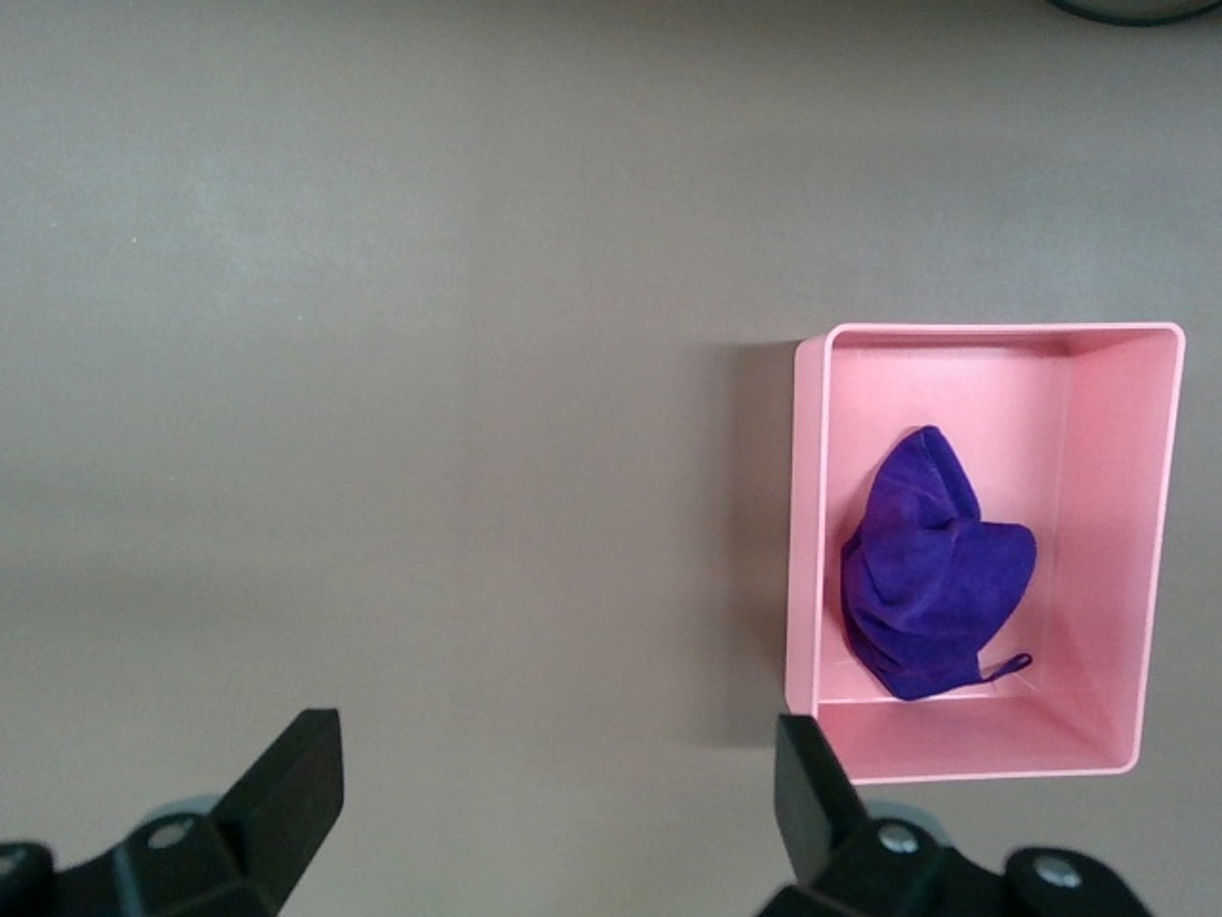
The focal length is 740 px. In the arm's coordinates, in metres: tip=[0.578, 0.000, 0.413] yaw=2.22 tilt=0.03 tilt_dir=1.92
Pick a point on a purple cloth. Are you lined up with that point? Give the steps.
Purple cloth: at (927, 575)
Where the gripper would land: (578, 471)
Offset right in the picture: about 0.255 m
Offset up in the picture: about -0.076 m
Picture right, in the arm's axes = (cos(yaw), sin(yaw)) = (cos(2.22), sin(2.22)) = (-0.605, 0.797)
Picture up, in the arm's axes = (-sin(yaw), cos(yaw)) = (-0.797, -0.605)
Move = offset right * picture right + offset up * picture up = 0.255 * (-0.605, 0.797) + (-0.076) * (-0.797, -0.605) = (-0.094, 0.249) m
Goal = tip + move = (0.578, 0.000) + (-0.094, 0.249) = (0.484, 0.249) m
Length of the move = sqrt((-0.094)^2 + 0.249^2) = 0.266 m
Lined up (within 0.02 m)? 0.266 >= 0.02, so no
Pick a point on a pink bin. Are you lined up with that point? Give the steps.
Pink bin: at (806, 535)
Where the gripper would land: (578, 471)
Offset right in the picture: about 0.164 m
Offset up in the picture: about -0.043 m
Picture right, in the arm's axes = (cos(yaw), sin(yaw)) = (cos(2.22), sin(2.22)) = (-0.605, 0.797)
Picture up, in the arm's axes = (-sin(yaw), cos(yaw)) = (-0.797, -0.605)
Move = offset right * picture right + offset up * picture up = 0.164 * (-0.605, 0.797) + (-0.043) * (-0.797, -0.605) = (-0.065, 0.157) m
Goal = tip + move = (0.578, 0.000) + (-0.065, 0.157) = (0.513, 0.157) m
Length of the move = sqrt((-0.065)^2 + 0.157^2) = 0.170 m
Lined up (within 0.02 m)? 0.170 >= 0.02, so no
